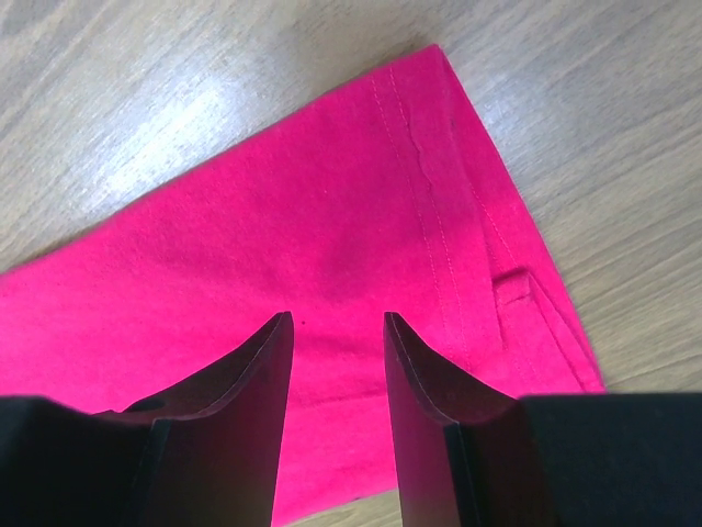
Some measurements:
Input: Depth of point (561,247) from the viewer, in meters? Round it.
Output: Roughly 0.18 meters from the viewpoint.
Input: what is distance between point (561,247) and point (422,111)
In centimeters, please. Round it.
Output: It's about 8 centimeters.
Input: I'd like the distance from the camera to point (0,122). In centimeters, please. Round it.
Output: 16 centimeters.
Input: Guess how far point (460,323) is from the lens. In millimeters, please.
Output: About 194 millimeters.
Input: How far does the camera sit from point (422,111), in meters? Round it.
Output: Somewhere near 0.15 meters.
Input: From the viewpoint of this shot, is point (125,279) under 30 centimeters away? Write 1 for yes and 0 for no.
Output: 1
